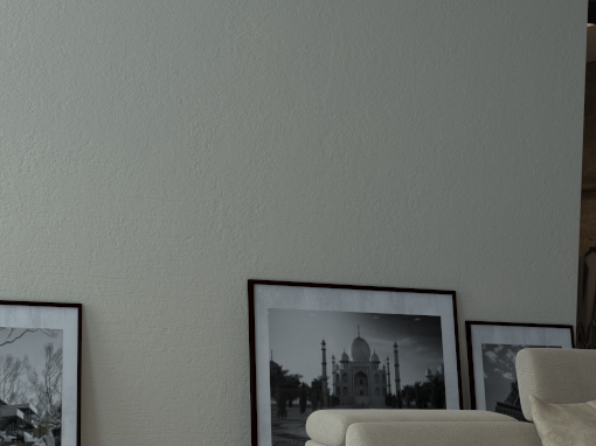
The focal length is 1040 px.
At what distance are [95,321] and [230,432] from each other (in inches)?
33.8

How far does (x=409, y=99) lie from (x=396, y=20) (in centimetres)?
41

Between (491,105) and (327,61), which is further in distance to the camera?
(491,105)

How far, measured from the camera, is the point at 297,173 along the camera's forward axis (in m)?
5.07

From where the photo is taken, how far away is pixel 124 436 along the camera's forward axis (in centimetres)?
462

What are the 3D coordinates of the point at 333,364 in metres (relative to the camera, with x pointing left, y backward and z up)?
(-0.17, -5.05, -0.68)

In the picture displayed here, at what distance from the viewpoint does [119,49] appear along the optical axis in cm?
465

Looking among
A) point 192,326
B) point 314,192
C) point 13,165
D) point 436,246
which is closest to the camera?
point 13,165

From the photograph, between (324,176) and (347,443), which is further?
(324,176)

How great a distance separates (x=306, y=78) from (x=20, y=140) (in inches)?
57.7

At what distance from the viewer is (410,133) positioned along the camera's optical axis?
5392mm

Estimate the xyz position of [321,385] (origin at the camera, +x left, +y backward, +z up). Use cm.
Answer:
(-11, -499, -78)

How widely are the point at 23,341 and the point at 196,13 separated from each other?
5.65ft

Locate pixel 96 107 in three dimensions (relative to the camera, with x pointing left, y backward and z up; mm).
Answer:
(905, -4594, 518)

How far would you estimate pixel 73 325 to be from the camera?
14.7 feet

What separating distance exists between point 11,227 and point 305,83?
1.62 meters

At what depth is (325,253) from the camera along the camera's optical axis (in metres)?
5.14

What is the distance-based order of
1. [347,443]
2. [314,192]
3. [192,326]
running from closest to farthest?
[347,443] < [192,326] < [314,192]

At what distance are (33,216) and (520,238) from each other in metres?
2.66

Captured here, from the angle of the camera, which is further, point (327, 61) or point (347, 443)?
point (327, 61)

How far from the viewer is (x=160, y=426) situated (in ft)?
15.4

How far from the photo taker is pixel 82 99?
457 cm

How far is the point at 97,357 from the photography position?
15.0 feet
